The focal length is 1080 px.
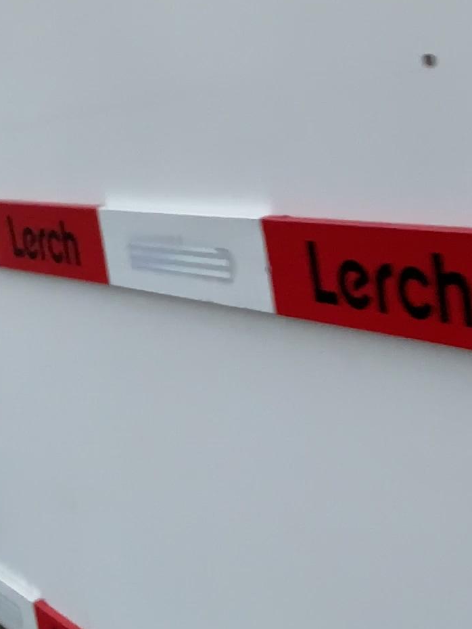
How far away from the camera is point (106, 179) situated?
1.96 meters

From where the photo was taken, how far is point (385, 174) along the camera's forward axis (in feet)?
4.45

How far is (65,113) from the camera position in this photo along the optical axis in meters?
2.02

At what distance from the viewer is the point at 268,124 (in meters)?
1.52

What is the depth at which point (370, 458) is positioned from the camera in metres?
1.54

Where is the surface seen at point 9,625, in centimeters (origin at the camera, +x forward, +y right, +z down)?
(288, -57, 79)

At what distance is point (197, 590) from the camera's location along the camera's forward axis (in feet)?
6.81

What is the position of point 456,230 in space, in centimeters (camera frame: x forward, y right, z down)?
(126, 26, -10)

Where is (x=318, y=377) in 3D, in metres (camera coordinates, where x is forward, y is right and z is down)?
(1.59, 0.12, 0.09)

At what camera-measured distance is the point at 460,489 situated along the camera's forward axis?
4.60ft

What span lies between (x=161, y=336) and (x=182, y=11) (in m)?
0.59

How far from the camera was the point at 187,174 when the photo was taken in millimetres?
1736

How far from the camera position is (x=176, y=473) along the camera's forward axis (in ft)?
6.64
